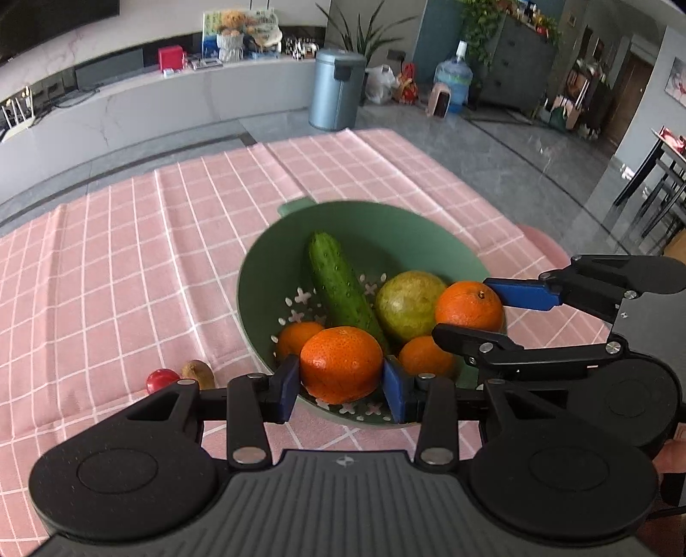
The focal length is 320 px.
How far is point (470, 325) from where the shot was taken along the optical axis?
168 mm

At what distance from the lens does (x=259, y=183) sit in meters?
0.401

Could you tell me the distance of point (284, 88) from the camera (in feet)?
4.643

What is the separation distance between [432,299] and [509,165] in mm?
1740

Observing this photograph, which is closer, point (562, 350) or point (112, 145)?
point (562, 350)

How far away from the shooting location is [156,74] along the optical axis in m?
1.103

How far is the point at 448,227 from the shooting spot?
0.397m

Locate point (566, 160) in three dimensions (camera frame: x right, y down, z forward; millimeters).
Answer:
(1798, -1008, 1963)

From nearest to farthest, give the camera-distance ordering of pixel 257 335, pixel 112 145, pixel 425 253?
pixel 257 335 < pixel 425 253 < pixel 112 145

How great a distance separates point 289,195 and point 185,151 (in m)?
1.125

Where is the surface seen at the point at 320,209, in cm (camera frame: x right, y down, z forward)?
(-1.9, -6.4, 26.0)

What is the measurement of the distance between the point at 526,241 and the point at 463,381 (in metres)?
0.308

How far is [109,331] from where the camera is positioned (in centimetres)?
23.6

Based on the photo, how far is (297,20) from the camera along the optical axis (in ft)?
4.333

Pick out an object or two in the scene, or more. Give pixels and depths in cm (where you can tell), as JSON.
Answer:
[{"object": "green pear", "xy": [407, 302], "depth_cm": 23.9}, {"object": "red fruit", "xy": [162, 380]}, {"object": "cucumber", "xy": [339, 283], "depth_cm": 24.5}, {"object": "green colander bowl", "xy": [373, 227], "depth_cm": 28.5}, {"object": "orange", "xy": [341, 364], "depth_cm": 12.2}, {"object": "brown kiwi", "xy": [197, 374]}]

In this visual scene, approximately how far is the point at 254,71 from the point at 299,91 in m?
0.291

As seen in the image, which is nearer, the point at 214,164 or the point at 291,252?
the point at 291,252

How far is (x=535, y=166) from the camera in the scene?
1660 millimetres
